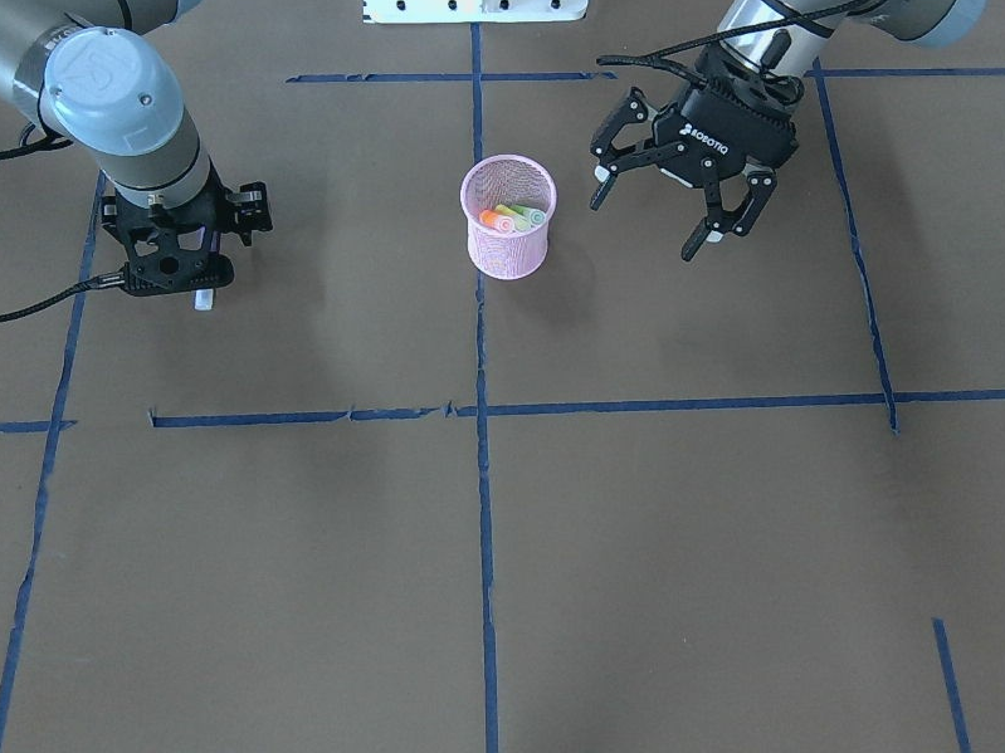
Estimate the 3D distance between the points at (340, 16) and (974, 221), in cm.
75.4
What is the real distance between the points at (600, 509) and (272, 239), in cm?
42.9
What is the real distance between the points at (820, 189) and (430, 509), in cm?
54.3
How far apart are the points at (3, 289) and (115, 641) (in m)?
0.369
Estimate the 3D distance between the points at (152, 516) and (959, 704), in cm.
72.4
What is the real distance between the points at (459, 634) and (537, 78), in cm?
60.6
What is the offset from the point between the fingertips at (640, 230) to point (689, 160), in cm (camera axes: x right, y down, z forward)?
3.4, -5.3, -4.9
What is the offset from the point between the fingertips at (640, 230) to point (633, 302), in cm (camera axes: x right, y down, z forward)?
0.7, 6.1, 13.2
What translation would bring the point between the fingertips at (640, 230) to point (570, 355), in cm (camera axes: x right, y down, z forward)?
-5.8, 11.4, 10.5
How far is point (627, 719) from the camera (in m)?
0.728
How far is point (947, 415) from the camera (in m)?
0.851
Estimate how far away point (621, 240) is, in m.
0.919
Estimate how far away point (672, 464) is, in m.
0.816
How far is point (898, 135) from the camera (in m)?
0.986
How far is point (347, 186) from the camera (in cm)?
93.0
